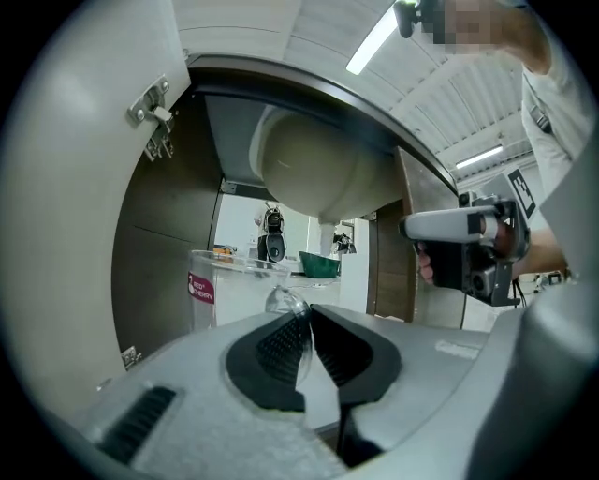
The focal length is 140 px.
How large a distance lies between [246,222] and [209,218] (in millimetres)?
3724

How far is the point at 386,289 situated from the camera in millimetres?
595

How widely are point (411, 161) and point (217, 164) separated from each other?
527 mm

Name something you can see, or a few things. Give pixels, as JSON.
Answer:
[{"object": "clear cup", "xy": [223, 286]}]

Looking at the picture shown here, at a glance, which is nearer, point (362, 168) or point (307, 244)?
point (362, 168)

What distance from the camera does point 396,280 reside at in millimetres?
551

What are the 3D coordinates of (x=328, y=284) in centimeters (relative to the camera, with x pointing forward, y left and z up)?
(272.3, -51.3, -94.5)

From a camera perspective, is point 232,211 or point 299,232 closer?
point 232,211

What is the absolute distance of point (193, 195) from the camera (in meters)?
0.273

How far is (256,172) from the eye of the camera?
1.513 ft

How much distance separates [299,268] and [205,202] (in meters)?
3.945

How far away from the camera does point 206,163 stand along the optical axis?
30.7 centimetres

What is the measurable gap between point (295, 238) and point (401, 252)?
390.7cm

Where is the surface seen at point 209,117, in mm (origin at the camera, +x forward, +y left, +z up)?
(234, 217, 279)

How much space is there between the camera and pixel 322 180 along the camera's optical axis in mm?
316

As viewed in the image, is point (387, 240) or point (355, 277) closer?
point (387, 240)

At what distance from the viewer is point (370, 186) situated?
0.315 meters

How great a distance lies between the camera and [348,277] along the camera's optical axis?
174.0 cm
